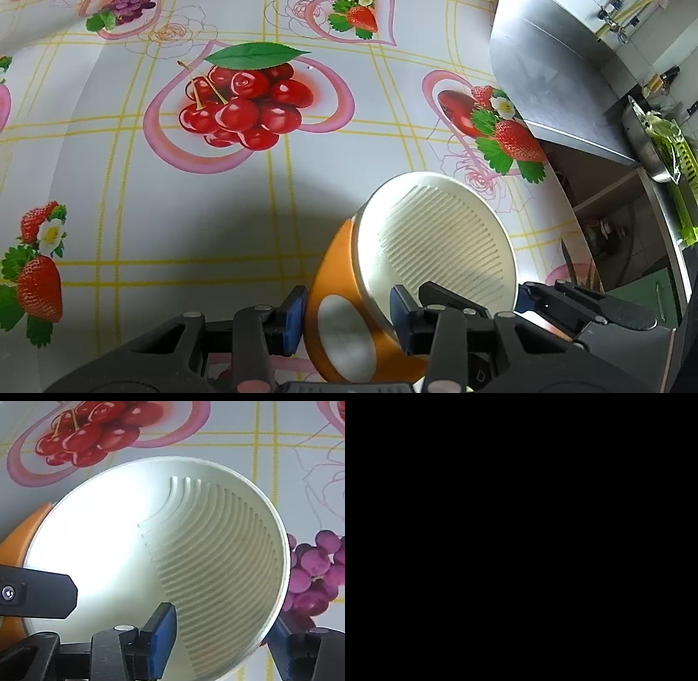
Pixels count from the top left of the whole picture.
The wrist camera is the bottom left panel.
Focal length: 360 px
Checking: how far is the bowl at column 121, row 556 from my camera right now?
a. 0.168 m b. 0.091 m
a.
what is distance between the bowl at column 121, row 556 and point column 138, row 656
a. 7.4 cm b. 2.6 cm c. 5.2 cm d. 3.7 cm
a.
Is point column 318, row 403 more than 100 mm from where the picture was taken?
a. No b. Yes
b.
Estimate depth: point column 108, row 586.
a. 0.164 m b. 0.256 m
a.
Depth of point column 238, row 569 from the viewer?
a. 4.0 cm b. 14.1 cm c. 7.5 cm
b.
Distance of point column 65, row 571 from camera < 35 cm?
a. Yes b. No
a.
